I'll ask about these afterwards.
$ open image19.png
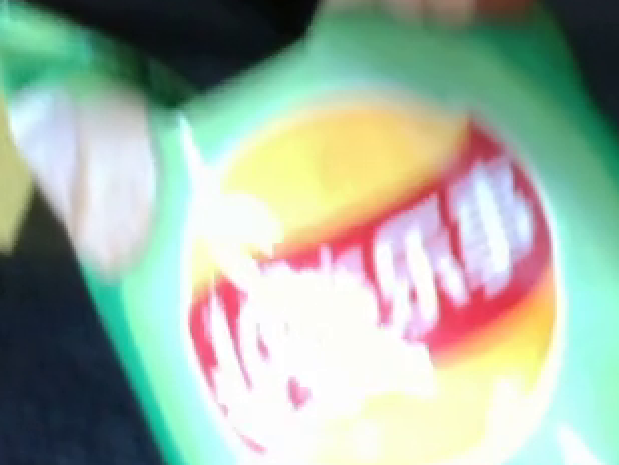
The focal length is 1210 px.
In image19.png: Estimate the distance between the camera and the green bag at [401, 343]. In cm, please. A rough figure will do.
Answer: 20 cm
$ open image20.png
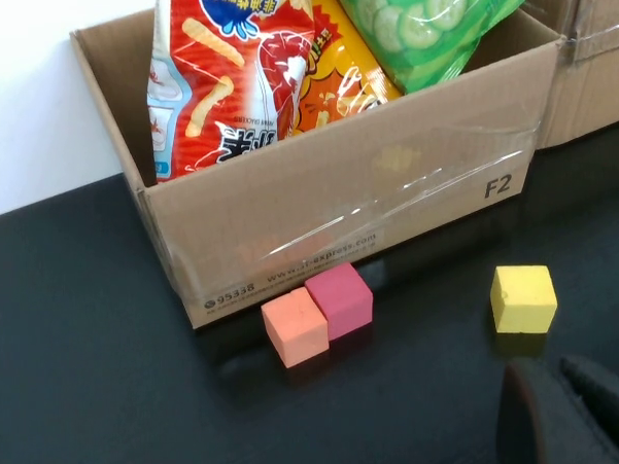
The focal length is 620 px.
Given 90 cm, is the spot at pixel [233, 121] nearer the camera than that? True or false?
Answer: true
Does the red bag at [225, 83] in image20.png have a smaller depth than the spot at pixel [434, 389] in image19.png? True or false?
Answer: false
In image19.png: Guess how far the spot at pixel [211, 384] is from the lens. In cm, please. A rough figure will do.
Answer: 22 cm
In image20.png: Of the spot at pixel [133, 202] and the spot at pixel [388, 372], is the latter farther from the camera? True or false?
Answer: false
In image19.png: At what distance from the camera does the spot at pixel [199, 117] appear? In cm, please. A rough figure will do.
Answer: 21 cm
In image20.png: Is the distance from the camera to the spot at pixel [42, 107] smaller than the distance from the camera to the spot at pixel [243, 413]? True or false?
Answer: false
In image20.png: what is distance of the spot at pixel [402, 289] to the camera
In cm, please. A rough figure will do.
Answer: 49 cm
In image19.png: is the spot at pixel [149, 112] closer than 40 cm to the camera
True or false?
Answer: true
